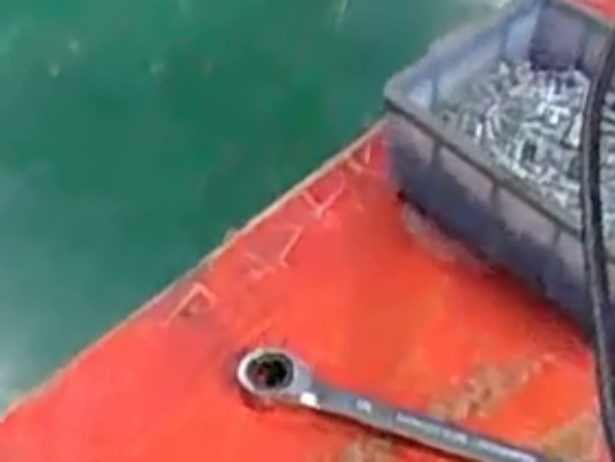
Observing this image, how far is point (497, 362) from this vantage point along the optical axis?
468 mm

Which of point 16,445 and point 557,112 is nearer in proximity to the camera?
point 16,445

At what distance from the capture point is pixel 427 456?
1.421 feet

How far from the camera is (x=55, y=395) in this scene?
0.45 m

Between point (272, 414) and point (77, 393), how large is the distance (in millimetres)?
71

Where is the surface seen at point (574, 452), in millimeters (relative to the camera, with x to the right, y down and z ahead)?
(90, 75, 435)

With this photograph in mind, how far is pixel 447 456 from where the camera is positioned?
43.3cm

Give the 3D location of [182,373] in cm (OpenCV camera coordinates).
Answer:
(-4.5, 5.2, 46.1)

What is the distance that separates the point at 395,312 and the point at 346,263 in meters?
0.03

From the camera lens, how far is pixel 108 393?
454mm

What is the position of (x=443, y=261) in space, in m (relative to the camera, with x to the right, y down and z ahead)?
(0.053, 0.012, 0.500)

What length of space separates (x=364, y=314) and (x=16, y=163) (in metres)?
1.17

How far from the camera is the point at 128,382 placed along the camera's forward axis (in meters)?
0.46

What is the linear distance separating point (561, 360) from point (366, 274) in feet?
0.27

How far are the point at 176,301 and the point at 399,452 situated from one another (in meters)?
0.11

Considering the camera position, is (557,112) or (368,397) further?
(557,112)

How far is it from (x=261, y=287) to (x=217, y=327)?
23 millimetres

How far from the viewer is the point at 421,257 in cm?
50.2

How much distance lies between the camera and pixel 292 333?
0.49m

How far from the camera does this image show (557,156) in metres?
0.50

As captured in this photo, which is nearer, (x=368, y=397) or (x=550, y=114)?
(x=368, y=397)
